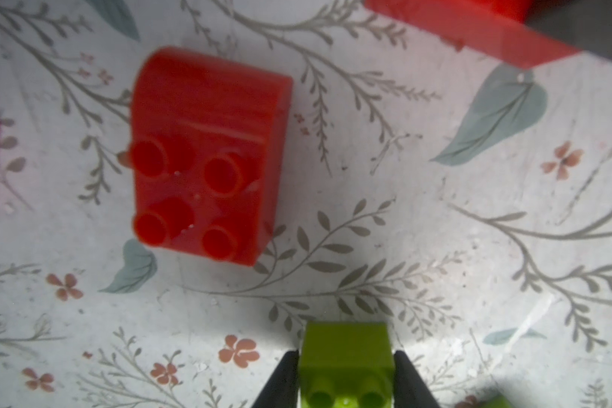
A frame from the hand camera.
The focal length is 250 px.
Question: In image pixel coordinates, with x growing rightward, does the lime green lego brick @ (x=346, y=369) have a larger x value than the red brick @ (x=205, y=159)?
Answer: yes

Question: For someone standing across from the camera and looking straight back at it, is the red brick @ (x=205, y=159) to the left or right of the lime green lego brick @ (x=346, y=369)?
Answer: right

